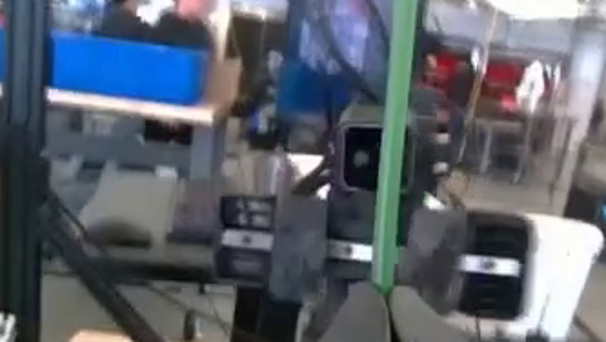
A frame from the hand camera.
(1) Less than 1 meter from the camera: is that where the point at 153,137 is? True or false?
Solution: False.
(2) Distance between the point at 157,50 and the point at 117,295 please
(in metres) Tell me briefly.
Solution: 1.7 meters or so.
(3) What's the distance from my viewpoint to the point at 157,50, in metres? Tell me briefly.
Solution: 2.2 meters, roughly.
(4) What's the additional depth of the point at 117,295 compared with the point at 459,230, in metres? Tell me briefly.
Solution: By about 0.3 meters.
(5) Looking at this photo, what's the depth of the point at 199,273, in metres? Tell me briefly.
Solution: Close to 1.0 meters.
